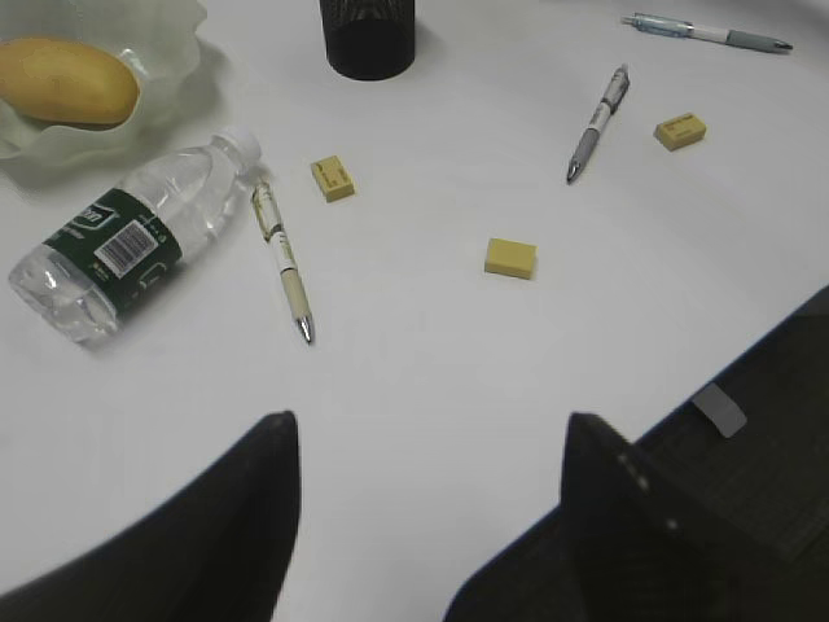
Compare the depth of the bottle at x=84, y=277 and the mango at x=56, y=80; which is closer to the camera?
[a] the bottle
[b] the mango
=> a
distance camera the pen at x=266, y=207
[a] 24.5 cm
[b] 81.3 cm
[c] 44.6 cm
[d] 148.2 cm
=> c
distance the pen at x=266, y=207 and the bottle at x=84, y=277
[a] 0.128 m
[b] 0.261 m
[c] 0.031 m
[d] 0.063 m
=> a
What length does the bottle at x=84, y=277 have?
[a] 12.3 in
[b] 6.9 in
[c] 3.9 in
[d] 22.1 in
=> b
